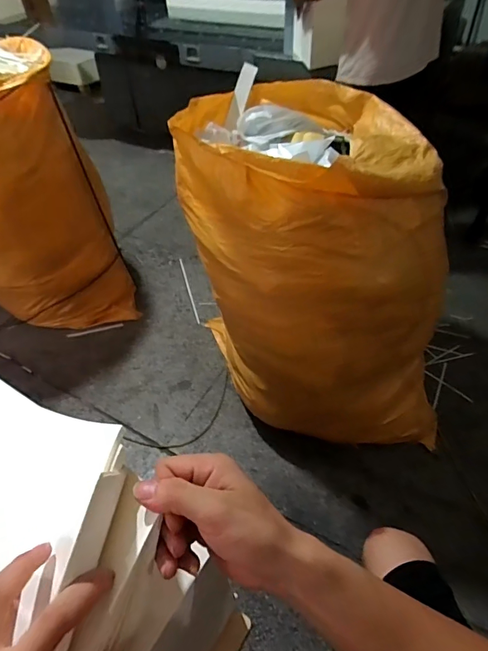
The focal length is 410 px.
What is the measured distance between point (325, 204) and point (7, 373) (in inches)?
61.29

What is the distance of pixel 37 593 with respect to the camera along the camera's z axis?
309 millimetres

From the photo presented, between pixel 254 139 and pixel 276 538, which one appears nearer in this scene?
pixel 276 538

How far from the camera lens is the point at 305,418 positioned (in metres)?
1.448

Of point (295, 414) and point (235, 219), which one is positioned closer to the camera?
point (235, 219)

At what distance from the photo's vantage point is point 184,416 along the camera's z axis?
161.5 centimetres

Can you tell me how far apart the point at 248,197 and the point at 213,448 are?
3.106 ft

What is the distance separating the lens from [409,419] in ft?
4.836

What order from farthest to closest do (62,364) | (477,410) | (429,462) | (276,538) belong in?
(62,364) → (477,410) → (429,462) → (276,538)

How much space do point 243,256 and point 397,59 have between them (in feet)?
3.540

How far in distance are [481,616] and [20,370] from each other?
6.166 feet

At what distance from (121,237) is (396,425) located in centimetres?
180.2

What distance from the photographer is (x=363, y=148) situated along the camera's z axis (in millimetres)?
1110

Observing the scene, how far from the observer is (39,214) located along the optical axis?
5.058ft

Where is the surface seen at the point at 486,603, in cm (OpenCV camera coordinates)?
(69.4, 79.6, 118.5)

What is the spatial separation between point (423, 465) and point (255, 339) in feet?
2.474

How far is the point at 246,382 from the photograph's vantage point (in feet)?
4.630

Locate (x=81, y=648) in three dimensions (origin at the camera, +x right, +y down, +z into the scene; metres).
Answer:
(-0.109, 0.216, 0.277)

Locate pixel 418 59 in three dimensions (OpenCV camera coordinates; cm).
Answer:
(65.3, -99.5, 154.5)

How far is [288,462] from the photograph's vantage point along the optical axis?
1.456 m

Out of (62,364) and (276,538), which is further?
(62,364)

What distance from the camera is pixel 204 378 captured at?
1727mm

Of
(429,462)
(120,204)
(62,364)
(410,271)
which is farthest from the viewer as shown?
(120,204)
